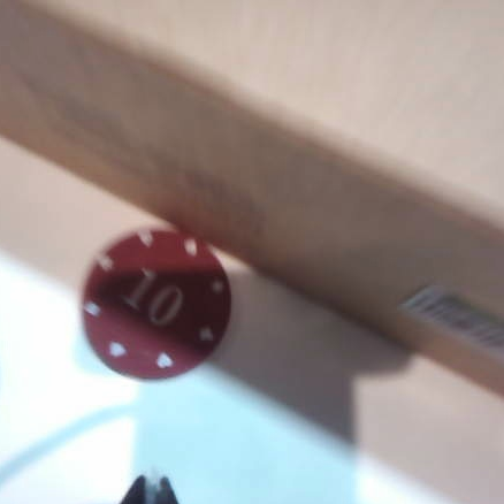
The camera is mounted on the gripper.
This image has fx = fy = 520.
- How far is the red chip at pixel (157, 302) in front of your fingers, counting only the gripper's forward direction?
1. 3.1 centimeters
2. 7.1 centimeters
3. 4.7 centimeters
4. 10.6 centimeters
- 3. 4.7 centimeters
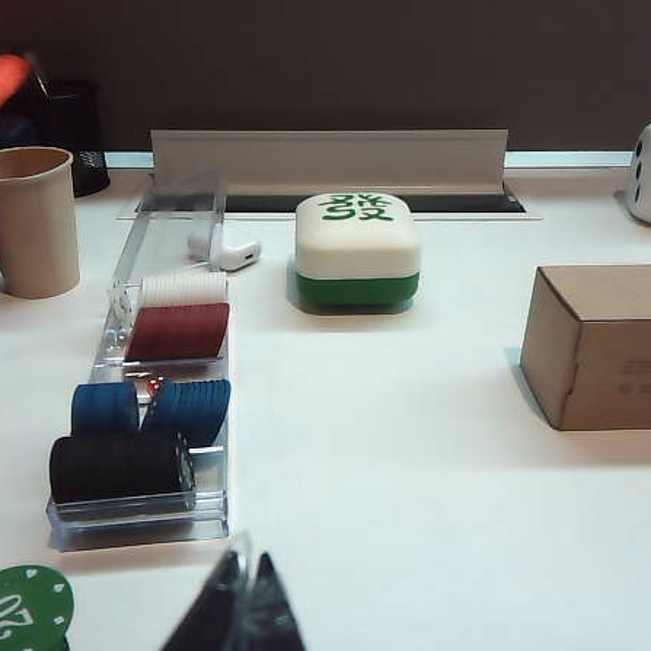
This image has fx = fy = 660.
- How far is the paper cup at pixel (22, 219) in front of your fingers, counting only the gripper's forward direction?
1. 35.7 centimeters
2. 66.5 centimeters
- 1. 35.7 centimeters
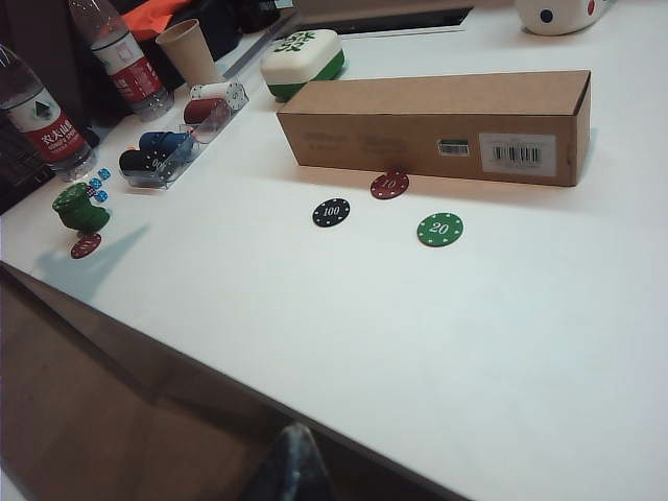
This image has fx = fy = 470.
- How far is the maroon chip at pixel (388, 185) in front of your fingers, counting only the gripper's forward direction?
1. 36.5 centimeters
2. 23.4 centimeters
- 1. 36.5 centimeters
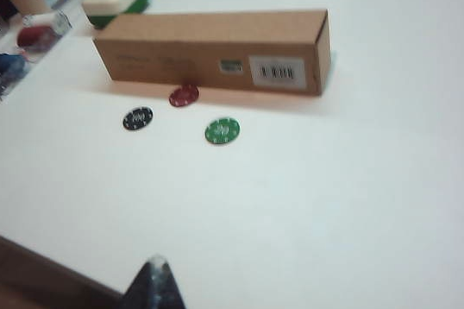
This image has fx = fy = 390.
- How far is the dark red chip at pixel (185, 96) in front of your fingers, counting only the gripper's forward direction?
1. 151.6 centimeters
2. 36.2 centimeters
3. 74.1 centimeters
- 2. 36.2 centimeters
